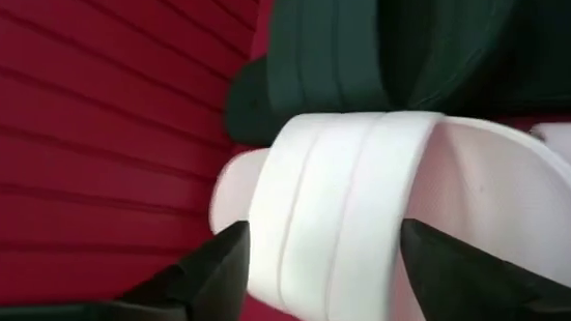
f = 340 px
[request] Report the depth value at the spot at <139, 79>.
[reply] 25.7 cm
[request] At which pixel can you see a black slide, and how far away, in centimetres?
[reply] <375, 45>, 15.3 cm
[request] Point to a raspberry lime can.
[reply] Not in the image
